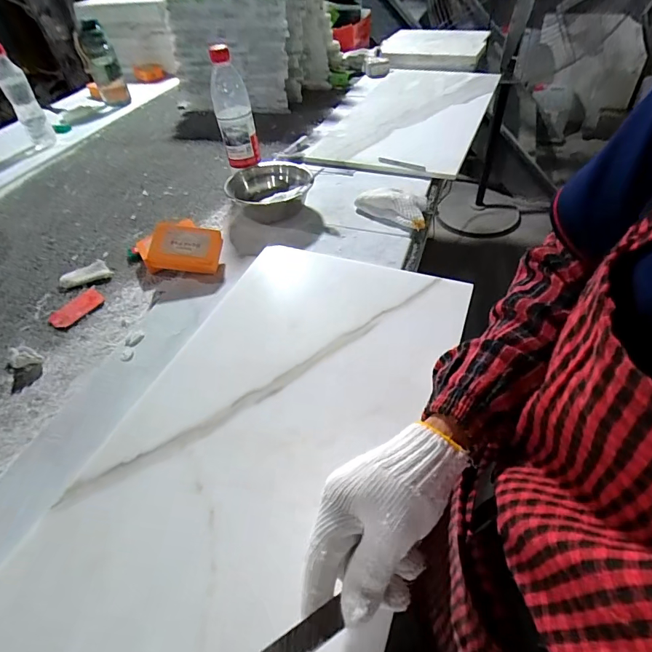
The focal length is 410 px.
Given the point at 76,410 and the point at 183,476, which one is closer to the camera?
the point at 183,476

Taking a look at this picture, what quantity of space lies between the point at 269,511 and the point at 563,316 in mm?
286

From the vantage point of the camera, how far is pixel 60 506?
36.5 centimetres

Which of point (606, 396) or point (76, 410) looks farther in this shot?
point (76, 410)

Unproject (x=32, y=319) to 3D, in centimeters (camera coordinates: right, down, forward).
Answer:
(-41.5, -1.0, 58.2)

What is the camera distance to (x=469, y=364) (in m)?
0.310

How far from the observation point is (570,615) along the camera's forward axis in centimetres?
18.9

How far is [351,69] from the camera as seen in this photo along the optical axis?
128.0 centimetres

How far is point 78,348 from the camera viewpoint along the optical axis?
529 millimetres

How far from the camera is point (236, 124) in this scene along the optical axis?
0.731m

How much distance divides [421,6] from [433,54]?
1334mm

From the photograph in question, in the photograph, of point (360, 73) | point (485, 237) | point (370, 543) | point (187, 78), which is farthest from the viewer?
point (485, 237)

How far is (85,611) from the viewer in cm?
30.6

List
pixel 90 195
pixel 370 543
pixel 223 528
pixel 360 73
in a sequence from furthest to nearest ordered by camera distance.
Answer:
pixel 360 73, pixel 90 195, pixel 223 528, pixel 370 543

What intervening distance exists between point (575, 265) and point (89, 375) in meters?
0.512

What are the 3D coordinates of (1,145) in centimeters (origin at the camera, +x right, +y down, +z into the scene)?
(-83.6, -46.4, 106.1)

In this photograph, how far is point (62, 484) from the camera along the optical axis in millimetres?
380

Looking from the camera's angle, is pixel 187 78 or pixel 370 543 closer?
pixel 370 543

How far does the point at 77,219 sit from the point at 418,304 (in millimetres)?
665

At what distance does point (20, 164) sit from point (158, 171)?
367 millimetres

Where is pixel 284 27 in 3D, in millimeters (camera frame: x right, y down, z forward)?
(-101, -730, 1006)

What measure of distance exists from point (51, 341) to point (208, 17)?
0.921 meters

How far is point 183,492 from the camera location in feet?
1.199
